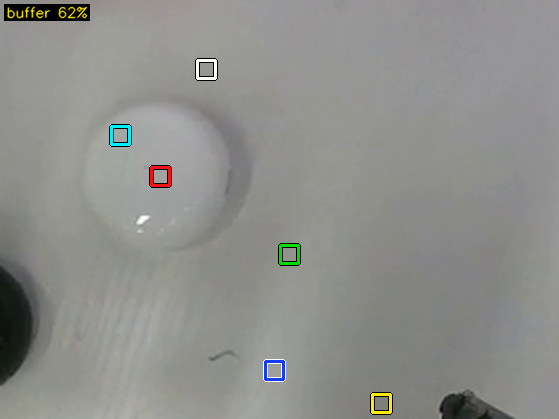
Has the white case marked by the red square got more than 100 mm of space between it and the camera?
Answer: Yes
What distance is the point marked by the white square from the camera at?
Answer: 287 mm
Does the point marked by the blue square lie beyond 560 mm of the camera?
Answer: No
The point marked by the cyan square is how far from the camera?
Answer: 268 mm
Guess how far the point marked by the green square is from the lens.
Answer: 272 mm
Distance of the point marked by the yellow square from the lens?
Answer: 259 mm
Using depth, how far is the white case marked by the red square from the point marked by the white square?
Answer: 47 mm
